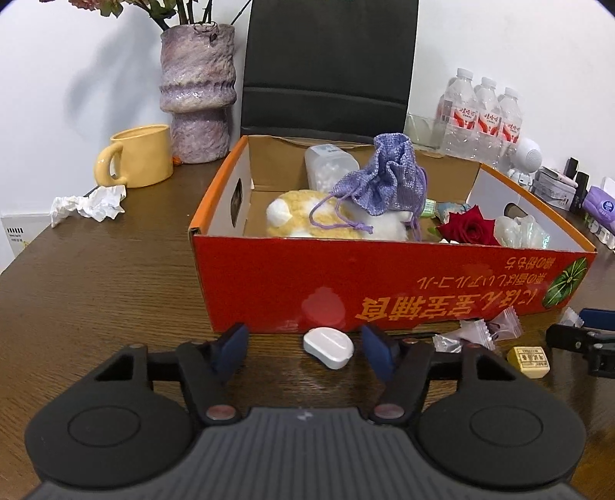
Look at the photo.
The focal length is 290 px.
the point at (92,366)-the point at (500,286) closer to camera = point at (92,366)
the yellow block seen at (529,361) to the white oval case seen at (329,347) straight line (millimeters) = 140
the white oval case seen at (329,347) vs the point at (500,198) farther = point at (500,198)
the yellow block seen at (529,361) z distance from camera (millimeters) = 140
